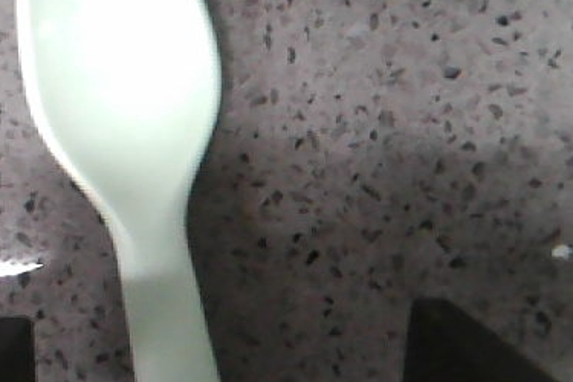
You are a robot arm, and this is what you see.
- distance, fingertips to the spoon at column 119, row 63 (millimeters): 54
